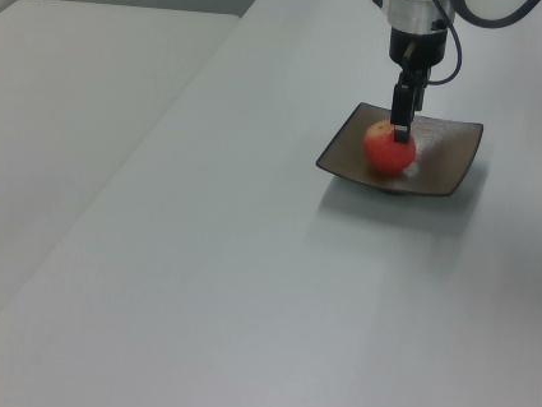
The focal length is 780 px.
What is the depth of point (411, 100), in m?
1.05
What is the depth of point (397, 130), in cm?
110.7
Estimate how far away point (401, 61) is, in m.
1.06
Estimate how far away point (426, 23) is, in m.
1.01
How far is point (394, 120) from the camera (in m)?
1.08
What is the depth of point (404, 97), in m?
1.05
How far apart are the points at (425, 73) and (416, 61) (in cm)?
6.1
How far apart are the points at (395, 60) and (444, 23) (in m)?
0.09
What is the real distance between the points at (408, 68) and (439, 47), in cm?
4.8
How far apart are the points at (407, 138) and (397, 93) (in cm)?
8.9
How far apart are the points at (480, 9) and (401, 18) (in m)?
0.15
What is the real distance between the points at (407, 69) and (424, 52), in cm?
3.3
